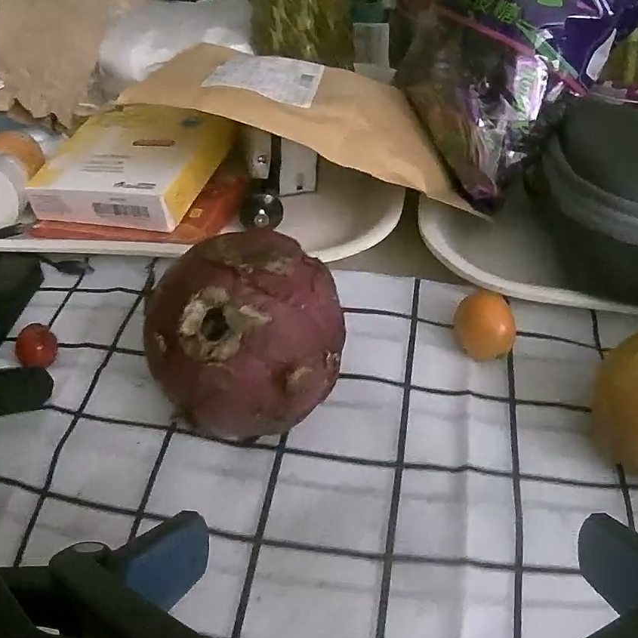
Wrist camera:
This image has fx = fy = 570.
Of the pomegranate and the small orange fruit at (484, 325), the narrower object in reality is the small orange fruit.
Which way the pomegranate moves to reach the red fruit at (37, 344), left or right in the image: left.
Since the red fruit at (37, 344) won't move, the small orange fruit at (484, 325) must go to the left in the image to meet it.
